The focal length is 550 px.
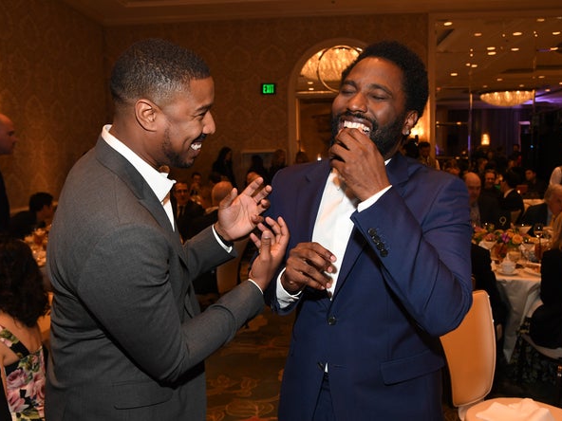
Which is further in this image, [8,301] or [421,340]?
[8,301]

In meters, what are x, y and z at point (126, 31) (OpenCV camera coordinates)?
(-2.89, -3.35, 10.26)

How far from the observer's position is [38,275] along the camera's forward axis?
2.36 m

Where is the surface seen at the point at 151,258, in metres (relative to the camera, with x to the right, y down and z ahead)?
(-0.26, 0.10, 1.11)

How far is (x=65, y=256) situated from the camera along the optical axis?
3.80 ft

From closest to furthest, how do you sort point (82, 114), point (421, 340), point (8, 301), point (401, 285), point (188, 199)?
point (401, 285) → point (421, 340) → point (8, 301) → point (188, 199) → point (82, 114)

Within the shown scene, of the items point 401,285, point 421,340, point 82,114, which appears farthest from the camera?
point 82,114

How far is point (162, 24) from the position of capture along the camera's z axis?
1016cm

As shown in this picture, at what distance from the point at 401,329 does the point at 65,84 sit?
8671 millimetres

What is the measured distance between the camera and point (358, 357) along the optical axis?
1.39m

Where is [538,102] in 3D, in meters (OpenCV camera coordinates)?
(5.03, -2.10, 10.61)

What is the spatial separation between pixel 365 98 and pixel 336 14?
899cm

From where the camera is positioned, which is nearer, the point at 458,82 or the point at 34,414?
the point at 34,414

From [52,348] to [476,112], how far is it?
1049 cm

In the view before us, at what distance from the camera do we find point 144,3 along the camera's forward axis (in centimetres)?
903

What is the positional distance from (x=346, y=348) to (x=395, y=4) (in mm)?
8894

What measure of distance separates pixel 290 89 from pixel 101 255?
9330mm

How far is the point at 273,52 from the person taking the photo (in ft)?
33.2

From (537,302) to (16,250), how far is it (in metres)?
3.45

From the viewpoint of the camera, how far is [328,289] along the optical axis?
1.47m

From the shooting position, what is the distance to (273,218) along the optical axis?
5.57 feet

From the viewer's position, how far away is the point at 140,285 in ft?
3.60

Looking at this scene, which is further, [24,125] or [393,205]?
[24,125]
